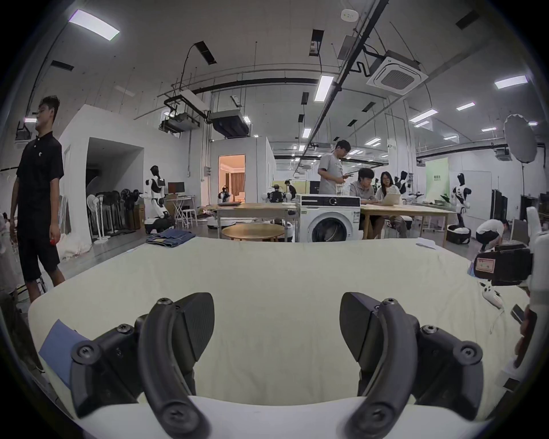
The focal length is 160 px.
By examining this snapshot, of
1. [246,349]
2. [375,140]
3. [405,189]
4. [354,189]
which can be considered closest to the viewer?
[246,349]

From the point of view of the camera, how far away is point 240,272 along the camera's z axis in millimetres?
593

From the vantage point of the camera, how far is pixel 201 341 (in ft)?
0.29

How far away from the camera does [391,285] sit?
1.456ft

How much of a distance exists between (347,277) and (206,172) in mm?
6466

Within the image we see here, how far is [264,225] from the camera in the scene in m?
2.13

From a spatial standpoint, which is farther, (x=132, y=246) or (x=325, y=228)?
(x=132, y=246)

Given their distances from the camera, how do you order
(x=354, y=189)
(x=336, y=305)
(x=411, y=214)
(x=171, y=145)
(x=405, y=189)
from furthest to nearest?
(x=171, y=145) → (x=405, y=189) → (x=354, y=189) → (x=411, y=214) → (x=336, y=305)

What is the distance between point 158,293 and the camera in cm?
38.9

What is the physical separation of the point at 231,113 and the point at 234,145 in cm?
167.9

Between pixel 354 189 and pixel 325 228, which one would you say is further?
pixel 354 189

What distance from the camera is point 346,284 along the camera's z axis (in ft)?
1.62

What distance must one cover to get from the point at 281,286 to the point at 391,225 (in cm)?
235.9

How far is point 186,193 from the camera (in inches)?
218.97

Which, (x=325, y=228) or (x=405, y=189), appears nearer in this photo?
(x=325, y=228)

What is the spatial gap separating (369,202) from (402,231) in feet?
2.50

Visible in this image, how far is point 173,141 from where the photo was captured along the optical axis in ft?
15.10

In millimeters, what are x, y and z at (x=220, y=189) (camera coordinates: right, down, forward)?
(-2223, -1258, 6401)

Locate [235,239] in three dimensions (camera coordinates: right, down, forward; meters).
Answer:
(-0.417, 0.199, 1.671)

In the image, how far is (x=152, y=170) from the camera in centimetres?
283.0

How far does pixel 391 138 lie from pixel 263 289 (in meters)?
7.58

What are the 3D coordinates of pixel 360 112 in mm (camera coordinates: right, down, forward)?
(4311, -5414, 6250)

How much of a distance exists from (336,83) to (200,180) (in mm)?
5359
